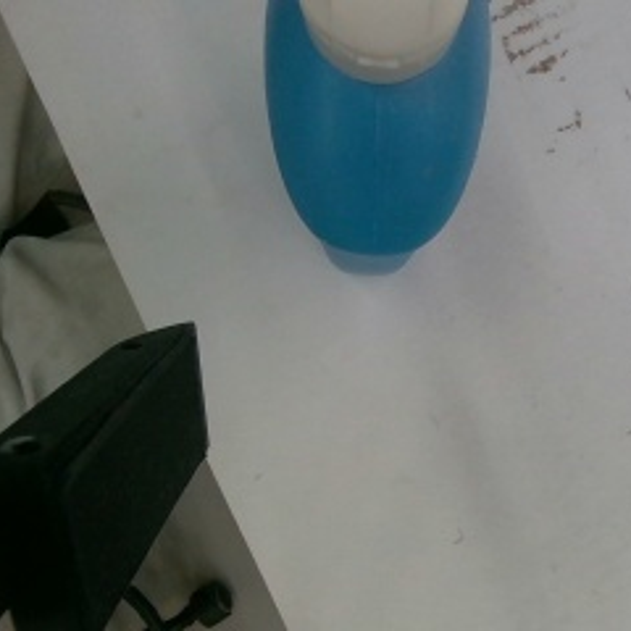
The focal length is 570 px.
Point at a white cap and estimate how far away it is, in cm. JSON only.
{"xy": [382, 38], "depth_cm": 10.6}
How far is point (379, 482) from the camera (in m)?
0.29
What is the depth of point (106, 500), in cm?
6.8
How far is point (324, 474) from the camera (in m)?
0.29
